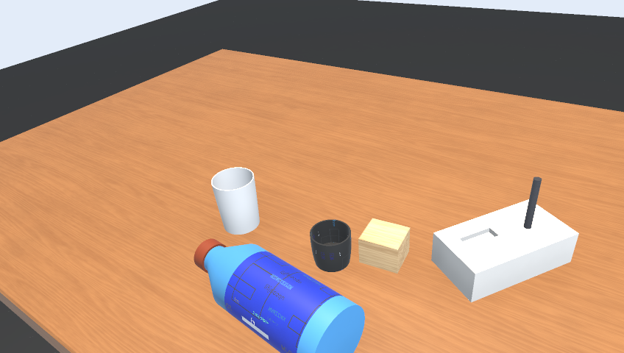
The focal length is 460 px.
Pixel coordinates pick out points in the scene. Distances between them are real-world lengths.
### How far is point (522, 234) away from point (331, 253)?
roughly 17.5 cm

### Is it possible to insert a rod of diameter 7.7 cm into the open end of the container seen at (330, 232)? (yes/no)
no

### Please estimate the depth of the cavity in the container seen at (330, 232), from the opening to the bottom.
roughly 2.8 cm

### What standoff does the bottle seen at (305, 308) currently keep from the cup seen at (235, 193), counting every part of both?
roughly 5.1 cm

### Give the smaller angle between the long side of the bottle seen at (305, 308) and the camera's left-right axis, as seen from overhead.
roughly 42 degrees

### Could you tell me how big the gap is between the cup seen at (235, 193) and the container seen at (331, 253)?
roughly 8.1 cm

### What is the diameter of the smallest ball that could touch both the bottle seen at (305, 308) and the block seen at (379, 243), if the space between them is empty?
roughly 7.1 cm

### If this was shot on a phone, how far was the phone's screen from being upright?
roughly 32 degrees

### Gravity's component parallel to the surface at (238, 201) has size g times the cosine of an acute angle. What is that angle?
roughly 2 degrees

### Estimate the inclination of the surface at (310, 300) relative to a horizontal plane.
roughly 3 degrees

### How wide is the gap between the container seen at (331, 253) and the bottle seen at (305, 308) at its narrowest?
roughly 3.9 cm

